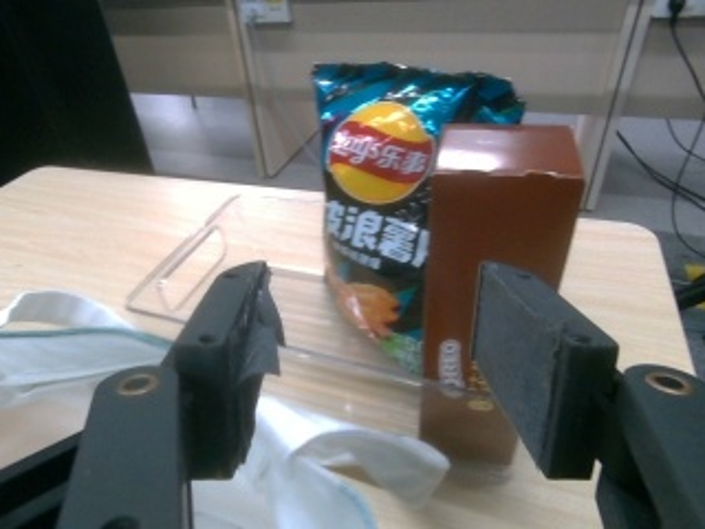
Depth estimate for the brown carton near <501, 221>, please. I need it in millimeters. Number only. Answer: 181
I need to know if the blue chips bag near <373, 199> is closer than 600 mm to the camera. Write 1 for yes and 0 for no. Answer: 1
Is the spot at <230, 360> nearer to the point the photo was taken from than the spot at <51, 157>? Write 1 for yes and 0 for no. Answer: 1
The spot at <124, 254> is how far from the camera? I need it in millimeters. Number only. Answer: 491
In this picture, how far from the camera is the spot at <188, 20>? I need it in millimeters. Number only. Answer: 1616
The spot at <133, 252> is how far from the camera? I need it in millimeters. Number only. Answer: 492
